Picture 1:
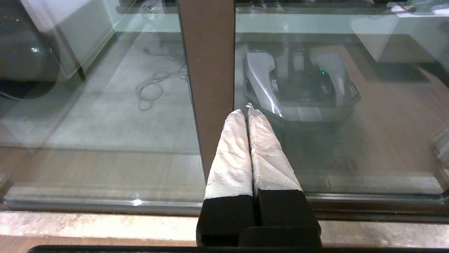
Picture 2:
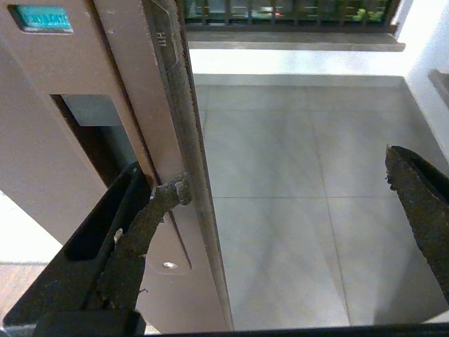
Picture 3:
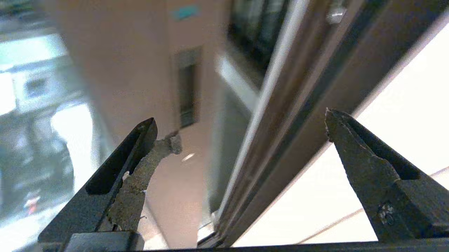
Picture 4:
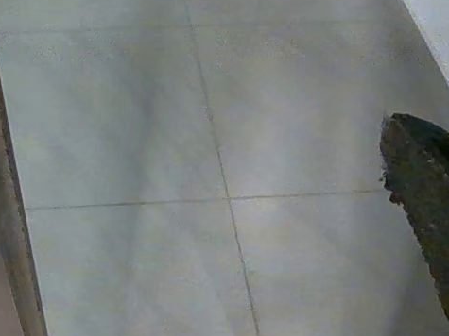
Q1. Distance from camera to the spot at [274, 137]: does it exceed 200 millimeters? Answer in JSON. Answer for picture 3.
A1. {"value": true}

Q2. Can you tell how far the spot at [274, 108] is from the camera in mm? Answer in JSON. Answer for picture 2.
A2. {"value_mm": 1343}

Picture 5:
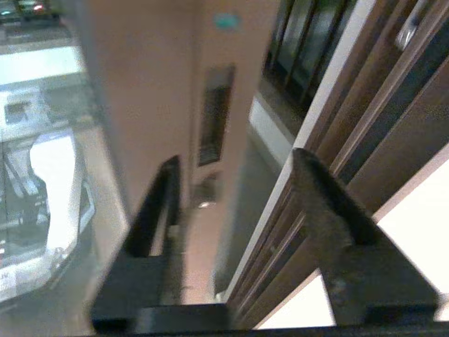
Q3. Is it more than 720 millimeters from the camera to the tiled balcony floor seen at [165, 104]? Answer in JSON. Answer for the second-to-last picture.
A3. {"value": true}

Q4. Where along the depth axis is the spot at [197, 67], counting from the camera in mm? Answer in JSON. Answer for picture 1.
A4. {"value_mm": 229}

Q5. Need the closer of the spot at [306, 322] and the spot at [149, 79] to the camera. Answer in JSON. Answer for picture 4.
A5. {"value": "spot at [306, 322]"}

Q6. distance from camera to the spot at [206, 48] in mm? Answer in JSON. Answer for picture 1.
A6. {"value_mm": 215}

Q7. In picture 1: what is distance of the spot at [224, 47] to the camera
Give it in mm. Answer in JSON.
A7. {"value_mm": 215}

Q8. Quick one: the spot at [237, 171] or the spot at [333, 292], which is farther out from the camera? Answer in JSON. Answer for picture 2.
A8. {"value": "spot at [237, 171]"}

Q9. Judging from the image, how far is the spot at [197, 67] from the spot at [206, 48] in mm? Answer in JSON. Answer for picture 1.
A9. {"value_mm": 21}

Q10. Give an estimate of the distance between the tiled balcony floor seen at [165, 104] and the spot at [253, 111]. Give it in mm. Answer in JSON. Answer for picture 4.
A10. {"value_mm": 176}

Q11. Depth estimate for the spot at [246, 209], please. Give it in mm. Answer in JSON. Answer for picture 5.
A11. {"value_mm": 1135}

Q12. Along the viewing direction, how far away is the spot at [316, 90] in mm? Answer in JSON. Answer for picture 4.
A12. {"value_mm": 1310}

